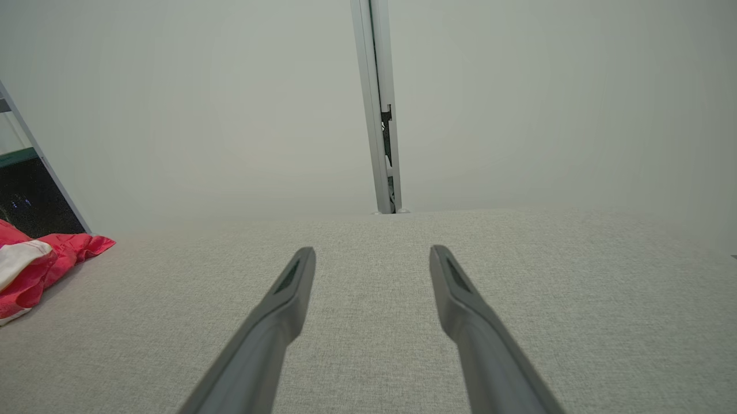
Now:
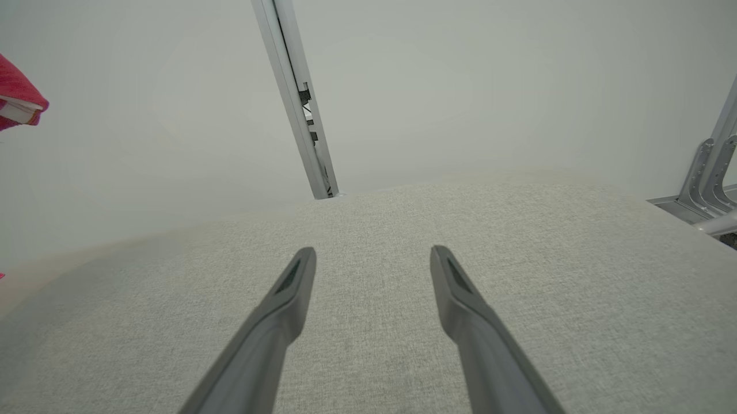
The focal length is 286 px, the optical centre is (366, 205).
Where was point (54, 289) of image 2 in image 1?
[169, 261]
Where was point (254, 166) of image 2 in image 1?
[329, 175]
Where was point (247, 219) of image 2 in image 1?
[332, 224]
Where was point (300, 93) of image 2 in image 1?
[382, 113]
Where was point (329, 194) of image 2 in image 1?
[393, 209]
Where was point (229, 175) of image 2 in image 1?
[305, 180]
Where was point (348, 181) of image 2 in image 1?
[414, 200]
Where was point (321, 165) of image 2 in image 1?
[390, 180]
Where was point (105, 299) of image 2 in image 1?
[217, 276]
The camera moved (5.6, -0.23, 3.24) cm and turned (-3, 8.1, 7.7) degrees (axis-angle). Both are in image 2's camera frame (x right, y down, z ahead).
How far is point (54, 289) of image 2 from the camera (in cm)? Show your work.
In image 1: (169, 261)
Lens distortion: too large to triangulate
Depth: about 32.6 cm
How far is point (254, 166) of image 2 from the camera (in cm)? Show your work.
In image 1: (329, 175)
Lens distortion: small
With the camera's turn undone = (329, 175) rotated by (3, -8.1, -7.7) degrees = (282, 167)
Disparity in x = 282 - 254 = 28 px
Pixels from centre = 282 - 366 = -84 px
Depth = (focal length * move right - pixels from centre * move ahead) / disparity = (286 * 5.6 - (-84) * 3.24) / 28 = (1601.6 - (-272.16)) / 28 = 1873.76 / 28 = 66.9 cm
